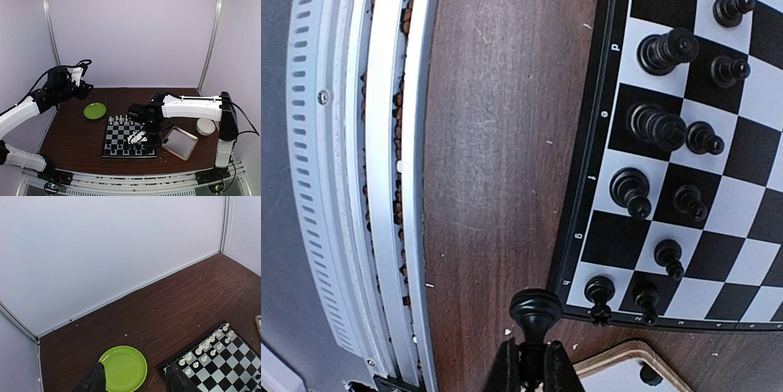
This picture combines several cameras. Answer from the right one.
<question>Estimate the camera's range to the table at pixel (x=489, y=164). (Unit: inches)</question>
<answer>6.4 inches</answer>
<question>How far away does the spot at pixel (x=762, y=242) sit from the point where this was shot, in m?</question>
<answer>0.131 metres</answer>
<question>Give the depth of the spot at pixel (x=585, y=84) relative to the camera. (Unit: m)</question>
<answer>0.125 metres</answer>
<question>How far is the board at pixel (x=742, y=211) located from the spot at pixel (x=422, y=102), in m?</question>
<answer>0.190 metres</answer>
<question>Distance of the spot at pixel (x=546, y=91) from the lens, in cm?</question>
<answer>14.3 centimetres</answer>
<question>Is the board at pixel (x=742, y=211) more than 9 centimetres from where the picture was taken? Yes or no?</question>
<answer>Yes</answer>
